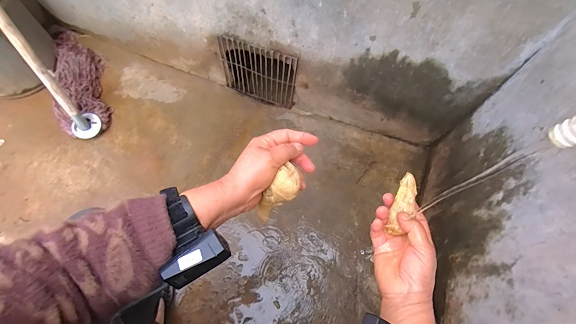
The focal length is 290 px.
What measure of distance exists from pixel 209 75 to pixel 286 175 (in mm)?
704

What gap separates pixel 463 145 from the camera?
0.674 metres

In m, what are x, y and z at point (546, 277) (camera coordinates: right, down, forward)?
(0.306, 0.137, 0.344)

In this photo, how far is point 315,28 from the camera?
0.655m

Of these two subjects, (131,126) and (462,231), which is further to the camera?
(131,126)

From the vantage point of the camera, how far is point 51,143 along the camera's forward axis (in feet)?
2.663

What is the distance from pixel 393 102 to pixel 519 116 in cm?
28.8

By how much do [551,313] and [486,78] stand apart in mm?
466

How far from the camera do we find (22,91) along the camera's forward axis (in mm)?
827

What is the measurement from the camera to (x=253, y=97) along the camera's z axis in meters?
0.964

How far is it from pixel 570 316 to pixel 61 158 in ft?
3.483

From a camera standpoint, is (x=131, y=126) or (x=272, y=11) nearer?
(x=272, y=11)

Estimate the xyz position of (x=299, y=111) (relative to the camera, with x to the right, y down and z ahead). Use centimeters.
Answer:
(3.7, -16.3, 93.8)

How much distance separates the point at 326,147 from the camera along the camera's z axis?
2.850 feet

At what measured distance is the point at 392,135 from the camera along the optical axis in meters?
0.874

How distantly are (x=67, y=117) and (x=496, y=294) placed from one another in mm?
1031

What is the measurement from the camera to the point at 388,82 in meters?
0.707

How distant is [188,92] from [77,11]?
38.9 centimetres

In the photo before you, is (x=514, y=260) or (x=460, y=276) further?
(x=460, y=276)

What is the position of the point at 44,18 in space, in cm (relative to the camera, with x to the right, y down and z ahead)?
(-77.6, -45.8, 92.4)

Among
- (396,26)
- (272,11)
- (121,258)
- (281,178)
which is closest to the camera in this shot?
(121,258)

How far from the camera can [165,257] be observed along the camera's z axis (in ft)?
0.993

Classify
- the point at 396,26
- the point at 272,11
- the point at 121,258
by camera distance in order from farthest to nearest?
the point at 272,11 > the point at 396,26 > the point at 121,258
